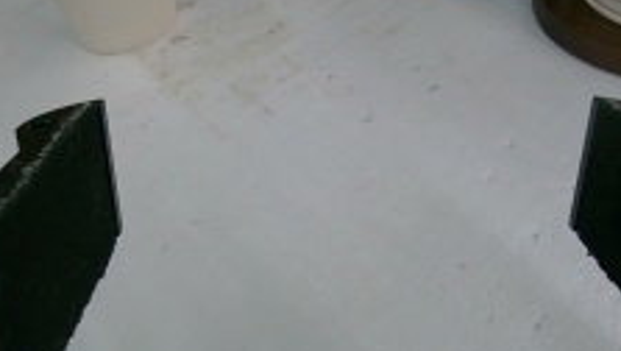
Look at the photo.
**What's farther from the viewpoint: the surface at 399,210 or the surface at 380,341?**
surface at 399,210

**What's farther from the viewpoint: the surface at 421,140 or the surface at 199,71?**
surface at 199,71

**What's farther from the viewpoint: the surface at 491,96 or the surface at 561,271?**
surface at 491,96

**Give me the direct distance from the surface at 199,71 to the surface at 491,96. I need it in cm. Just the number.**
13.0

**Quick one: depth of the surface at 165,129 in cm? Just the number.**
25.6

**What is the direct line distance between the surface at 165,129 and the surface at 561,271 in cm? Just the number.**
16.2

